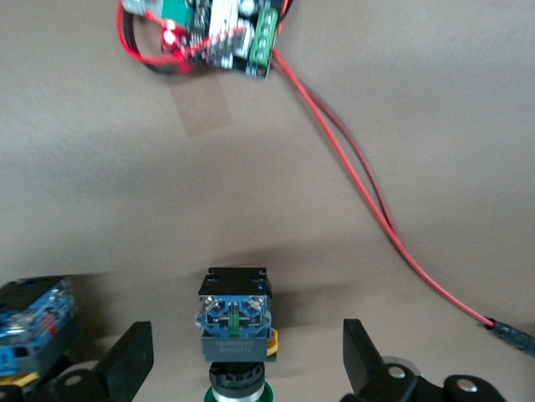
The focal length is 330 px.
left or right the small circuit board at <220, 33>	left
